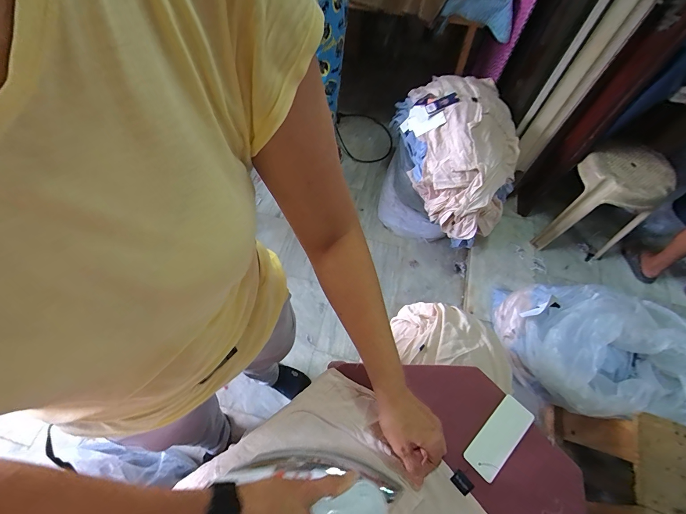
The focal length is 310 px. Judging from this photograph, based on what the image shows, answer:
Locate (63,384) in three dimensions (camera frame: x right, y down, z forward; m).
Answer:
(-0.182, 0.083, 0.204)

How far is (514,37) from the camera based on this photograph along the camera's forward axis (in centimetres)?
123.3

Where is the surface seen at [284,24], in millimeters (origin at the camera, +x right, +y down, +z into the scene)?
(-37, -148, 200)

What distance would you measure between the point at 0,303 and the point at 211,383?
286 millimetres

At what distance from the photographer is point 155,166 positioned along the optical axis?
18.8 cm

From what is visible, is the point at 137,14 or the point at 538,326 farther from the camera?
the point at 538,326

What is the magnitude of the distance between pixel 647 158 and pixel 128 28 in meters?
1.73

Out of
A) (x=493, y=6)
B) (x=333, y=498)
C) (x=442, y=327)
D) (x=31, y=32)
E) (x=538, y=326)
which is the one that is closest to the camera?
(x=31, y=32)

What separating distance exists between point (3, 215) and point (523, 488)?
1.954ft

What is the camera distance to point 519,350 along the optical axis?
107.9cm

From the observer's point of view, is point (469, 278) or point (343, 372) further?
point (469, 278)

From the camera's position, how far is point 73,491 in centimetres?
24.0

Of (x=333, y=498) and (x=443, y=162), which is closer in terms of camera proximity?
(x=333, y=498)

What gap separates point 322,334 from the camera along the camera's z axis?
4.591 feet

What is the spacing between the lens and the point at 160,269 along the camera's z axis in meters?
0.22

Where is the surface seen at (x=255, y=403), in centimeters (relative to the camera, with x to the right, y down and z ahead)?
(-33.5, 56.1, 120.2)

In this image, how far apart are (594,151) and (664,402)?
0.85 m

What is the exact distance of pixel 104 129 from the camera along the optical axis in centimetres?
16.3

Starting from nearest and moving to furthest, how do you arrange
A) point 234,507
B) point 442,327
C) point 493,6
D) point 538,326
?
1. point 234,507
2. point 442,327
3. point 538,326
4. point 493,6

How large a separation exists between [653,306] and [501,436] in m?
1.02

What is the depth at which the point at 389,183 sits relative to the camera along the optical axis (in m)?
1.49

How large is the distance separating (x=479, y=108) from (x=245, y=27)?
1.17 metres

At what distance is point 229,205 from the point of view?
24.1 centimetres
